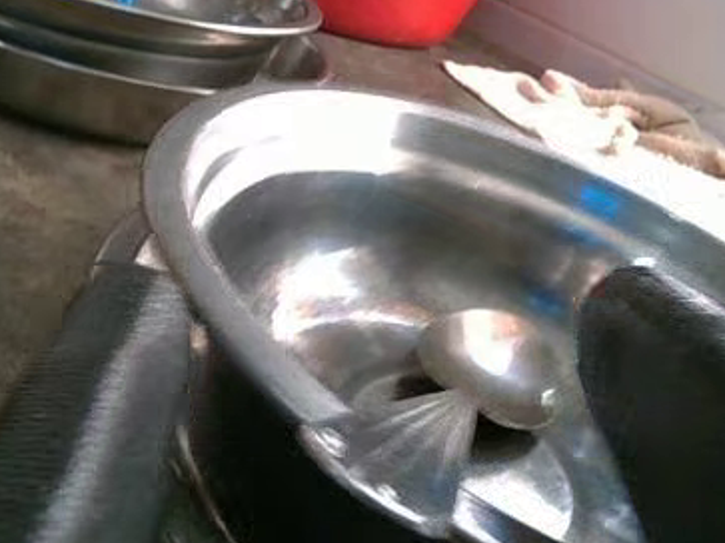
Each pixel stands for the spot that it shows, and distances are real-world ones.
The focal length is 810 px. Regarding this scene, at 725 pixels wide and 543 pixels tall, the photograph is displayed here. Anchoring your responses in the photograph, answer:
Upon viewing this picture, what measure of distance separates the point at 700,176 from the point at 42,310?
406mm

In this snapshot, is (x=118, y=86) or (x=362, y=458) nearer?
(x=362, y=458)

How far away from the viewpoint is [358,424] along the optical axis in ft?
0.306

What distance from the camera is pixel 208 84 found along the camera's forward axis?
9.60 inches

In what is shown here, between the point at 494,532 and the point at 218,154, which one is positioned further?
the point at 218,154

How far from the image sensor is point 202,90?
24.0 cm

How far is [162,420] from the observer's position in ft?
0.259

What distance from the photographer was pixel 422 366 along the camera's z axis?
0.183 m

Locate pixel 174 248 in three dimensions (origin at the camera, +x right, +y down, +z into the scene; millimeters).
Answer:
(-26, -3, 113)

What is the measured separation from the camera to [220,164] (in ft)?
0.522

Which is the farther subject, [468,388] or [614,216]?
[614,216]

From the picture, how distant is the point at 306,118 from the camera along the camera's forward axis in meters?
0.178

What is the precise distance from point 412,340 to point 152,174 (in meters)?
0.081

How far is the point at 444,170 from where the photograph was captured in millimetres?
202

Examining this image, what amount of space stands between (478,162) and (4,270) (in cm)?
11.7

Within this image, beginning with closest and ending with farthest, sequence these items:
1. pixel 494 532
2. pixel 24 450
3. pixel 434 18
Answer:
pixel 24 450 → pixel 494 532 → pixel 434 18

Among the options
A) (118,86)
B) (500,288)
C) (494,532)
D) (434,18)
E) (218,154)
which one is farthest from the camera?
(434,18)

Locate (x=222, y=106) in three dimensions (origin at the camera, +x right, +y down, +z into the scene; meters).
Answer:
(-0.028, -0.033, 0.159)

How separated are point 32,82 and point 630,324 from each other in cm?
19.5

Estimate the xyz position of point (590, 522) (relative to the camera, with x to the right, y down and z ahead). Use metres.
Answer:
(0.045, 0.049, 0.165)

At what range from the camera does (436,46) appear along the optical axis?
1.899ft

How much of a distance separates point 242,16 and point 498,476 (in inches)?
8.34

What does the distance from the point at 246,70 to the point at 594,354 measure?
17.6 cm
